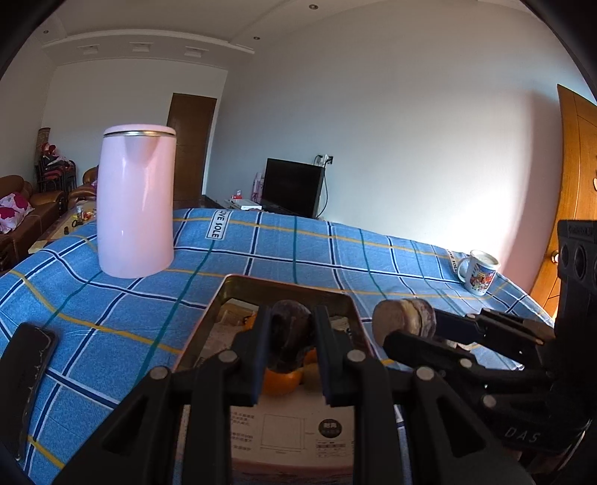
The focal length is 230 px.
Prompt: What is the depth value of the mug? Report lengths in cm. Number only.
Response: 42.7

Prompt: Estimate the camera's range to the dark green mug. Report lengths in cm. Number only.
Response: not found

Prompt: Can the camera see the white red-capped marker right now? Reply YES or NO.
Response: NO

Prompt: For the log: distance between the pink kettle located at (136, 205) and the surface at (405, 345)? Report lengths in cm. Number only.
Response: 32.5

